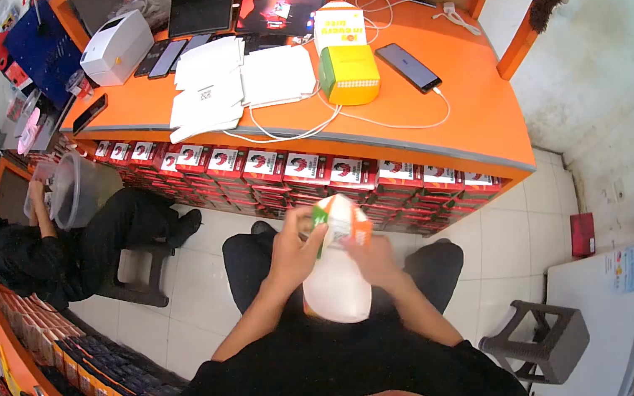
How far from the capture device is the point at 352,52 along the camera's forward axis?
435 mm

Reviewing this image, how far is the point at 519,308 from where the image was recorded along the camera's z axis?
93.8cm

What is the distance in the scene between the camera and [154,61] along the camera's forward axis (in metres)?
0.575

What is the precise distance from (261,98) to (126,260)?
112.4 centimetres

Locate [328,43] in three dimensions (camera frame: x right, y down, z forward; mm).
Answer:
(23, -328, 471)

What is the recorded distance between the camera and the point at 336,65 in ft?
1.413

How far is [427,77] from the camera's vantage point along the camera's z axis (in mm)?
512

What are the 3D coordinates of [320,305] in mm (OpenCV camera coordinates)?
(5, 177, 395)

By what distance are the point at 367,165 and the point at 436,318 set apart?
0.421 m

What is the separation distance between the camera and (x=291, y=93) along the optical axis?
49.2 centimetres

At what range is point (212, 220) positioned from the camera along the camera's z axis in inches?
50.40

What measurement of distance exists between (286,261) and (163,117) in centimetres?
42.4

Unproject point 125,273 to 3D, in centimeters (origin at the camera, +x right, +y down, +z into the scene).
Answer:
(-97.6, 39.7, 99.3)

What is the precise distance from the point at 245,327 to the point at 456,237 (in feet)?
3.828

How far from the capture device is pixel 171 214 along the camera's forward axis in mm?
1107

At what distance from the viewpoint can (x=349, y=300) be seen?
40.5 centimetres

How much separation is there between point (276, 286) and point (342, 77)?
378mm

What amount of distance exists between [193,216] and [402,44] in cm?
123.9
